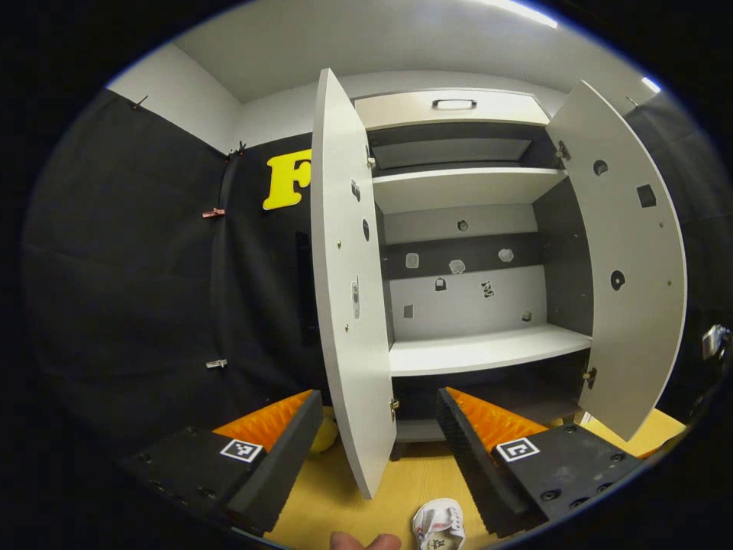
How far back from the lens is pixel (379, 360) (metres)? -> 0.376 m.
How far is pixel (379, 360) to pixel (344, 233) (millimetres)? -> 237 mm.
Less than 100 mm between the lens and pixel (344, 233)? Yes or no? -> No.
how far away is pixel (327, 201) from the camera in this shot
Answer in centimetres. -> 24.5 cm.
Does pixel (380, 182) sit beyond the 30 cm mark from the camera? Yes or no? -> Yes.
